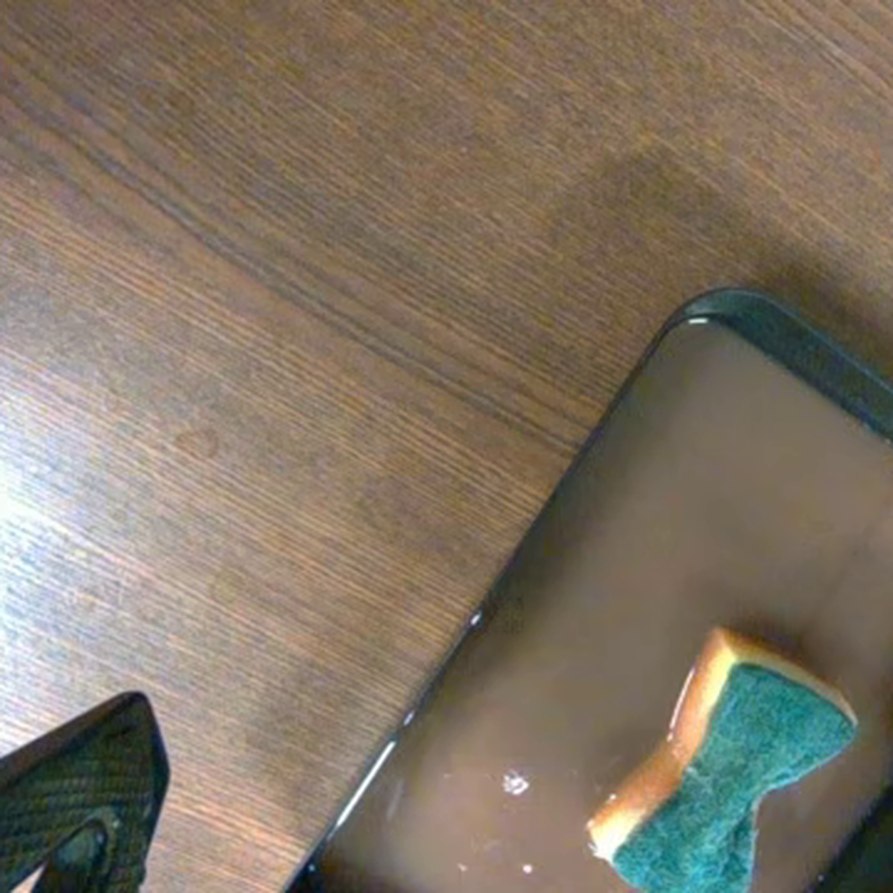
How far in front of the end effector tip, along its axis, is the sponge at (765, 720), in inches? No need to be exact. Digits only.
5
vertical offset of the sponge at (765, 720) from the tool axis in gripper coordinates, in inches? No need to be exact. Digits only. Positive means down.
5
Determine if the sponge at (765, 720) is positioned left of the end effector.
No
